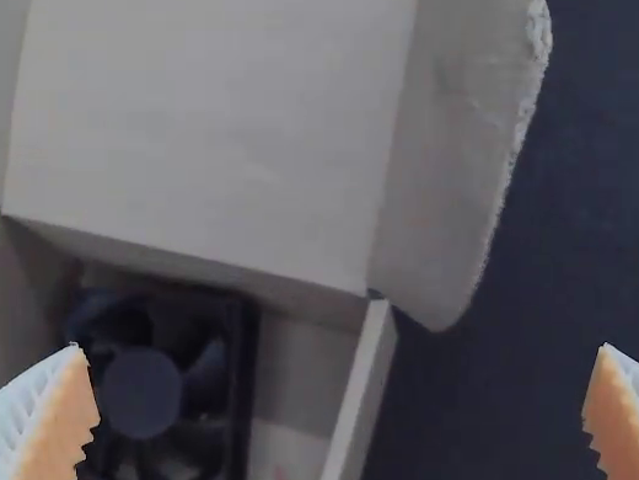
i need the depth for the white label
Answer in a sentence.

I can't spot any white label.

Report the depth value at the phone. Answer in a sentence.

The camera can't see the phone from here.

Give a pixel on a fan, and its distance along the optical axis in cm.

(x=157, y=396), 29.1 centimetres

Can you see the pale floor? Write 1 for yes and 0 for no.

0

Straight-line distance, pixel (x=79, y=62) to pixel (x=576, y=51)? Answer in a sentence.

Measured point to point, pixel (x=79, y=62) and pixel (x=576, y=51) are 27.0 centimetres apart.

